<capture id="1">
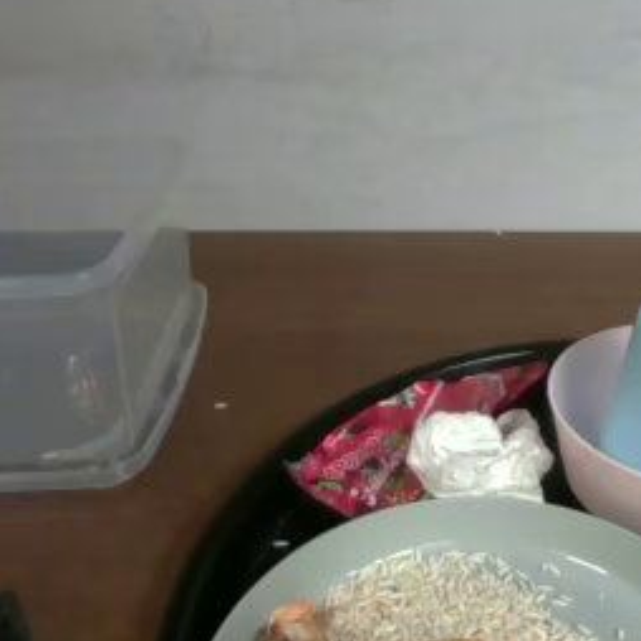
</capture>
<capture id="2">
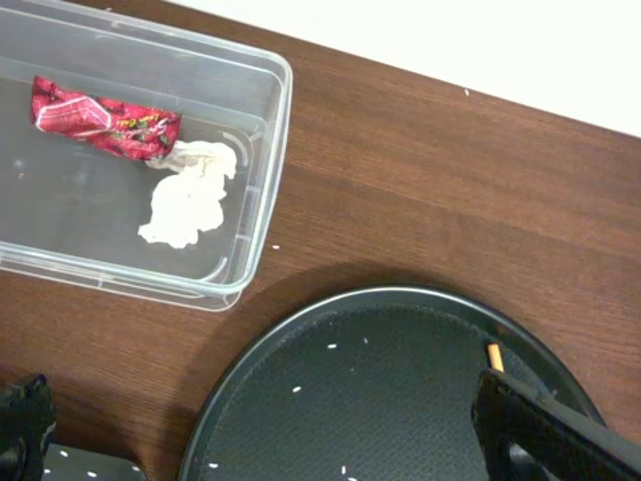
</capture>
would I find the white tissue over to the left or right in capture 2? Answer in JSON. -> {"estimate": "left"}
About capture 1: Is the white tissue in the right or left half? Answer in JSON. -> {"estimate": "right"}
